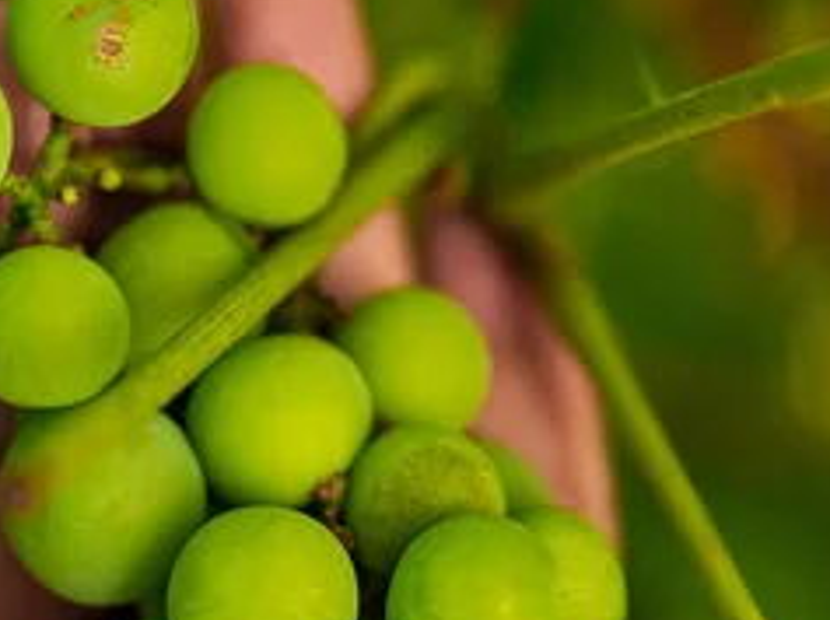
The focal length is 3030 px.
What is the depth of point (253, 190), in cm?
28.6
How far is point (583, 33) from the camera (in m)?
0.316
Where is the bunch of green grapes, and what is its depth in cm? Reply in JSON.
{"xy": [253, 495], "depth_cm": 28.2}
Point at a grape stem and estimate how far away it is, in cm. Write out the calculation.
Location: (243, 299)
Edge pixels: (22, 492), (460, 117)
Apparent span = √((460 − 22)² + (492 − 117)²) = 577 px
Real span ≈ 4.8 cm
Depth = focal length × real span / apparent span = 3030 × 4.8 / 577 = 25.2 cm
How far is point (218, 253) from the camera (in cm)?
28.5
